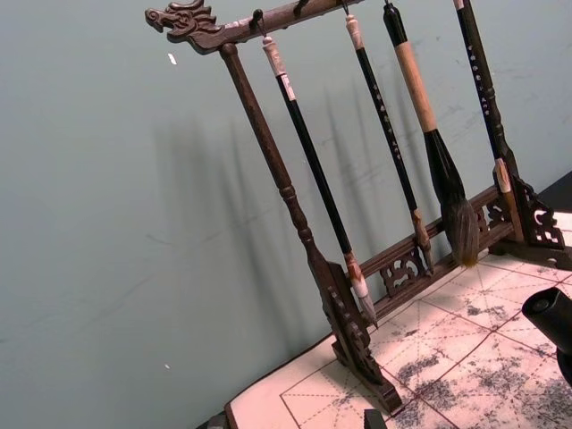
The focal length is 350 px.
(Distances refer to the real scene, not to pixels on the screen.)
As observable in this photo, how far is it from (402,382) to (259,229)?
8.15 inches

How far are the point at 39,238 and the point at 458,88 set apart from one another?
51.8 centimetres

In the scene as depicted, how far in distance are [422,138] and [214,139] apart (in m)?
0.267

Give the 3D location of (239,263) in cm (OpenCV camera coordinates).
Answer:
(-5.4, 6.0, 39.2)

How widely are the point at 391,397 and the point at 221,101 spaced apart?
0.306 m

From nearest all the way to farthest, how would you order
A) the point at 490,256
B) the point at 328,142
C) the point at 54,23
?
the point at 54,23 < the point at 490,256 < the point at 328,142

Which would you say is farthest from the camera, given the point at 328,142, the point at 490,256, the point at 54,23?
the point at 328,142

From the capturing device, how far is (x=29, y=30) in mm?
303

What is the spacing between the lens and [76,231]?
33.3cm

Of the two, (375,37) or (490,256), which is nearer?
(490,256)

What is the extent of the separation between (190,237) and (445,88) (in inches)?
14.78

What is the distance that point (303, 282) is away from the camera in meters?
0.418

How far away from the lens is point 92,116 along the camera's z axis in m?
0.327

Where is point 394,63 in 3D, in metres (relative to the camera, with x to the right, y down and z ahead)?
(0.131, -0.178, 0.430)

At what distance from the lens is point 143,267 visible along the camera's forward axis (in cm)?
35.9

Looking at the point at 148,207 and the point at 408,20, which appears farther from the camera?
the point at 408,20

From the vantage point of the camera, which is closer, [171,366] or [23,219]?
[23,219]

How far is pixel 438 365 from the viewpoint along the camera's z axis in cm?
26.6

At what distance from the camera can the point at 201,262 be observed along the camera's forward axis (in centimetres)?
37.9

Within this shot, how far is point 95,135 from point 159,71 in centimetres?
8.6

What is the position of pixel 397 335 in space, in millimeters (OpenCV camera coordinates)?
(96, 111, 307)

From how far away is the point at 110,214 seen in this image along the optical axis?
34.2 centimetres

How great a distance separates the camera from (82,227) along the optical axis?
1.098ft
